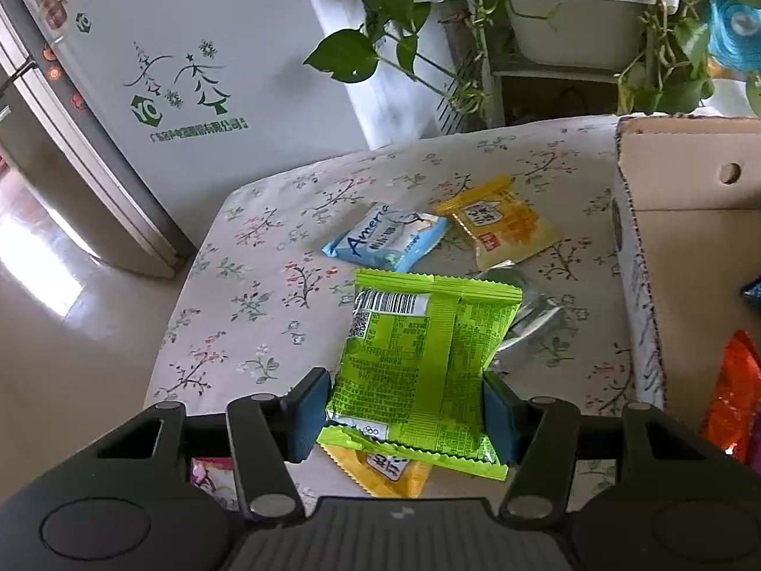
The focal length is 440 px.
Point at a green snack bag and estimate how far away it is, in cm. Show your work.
Pixel: (422, 339)
Edge pixels: (412, 458), (449, 277)
Span in pixels = sqrt((449 - 412)**2 + (458 - 277)**2) = 185 px
Real span ~ 5.6 cm
Depth = focal length * real span / span in pixels = 440 * 5.6 / 185 = 13.3 cm
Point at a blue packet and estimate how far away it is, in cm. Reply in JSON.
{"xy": [390, 238], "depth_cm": 32.5}
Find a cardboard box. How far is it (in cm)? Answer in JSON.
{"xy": [712, 199], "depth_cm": 26.1}
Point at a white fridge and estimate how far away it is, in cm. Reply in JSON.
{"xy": [182, 0], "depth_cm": 33.5}
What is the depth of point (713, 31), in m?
0.286
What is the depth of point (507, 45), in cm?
58.7
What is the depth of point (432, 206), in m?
0.368
